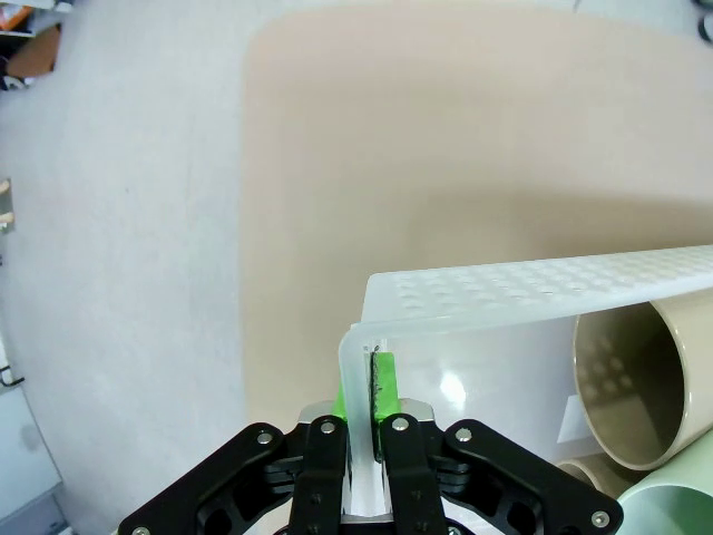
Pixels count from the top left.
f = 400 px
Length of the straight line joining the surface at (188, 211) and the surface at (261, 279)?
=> 124.8 centimetres.
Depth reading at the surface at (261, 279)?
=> 31.2 centimetres.
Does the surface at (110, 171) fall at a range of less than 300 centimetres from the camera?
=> Yes.
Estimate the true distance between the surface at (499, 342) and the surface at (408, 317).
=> 13.2 centimetres.
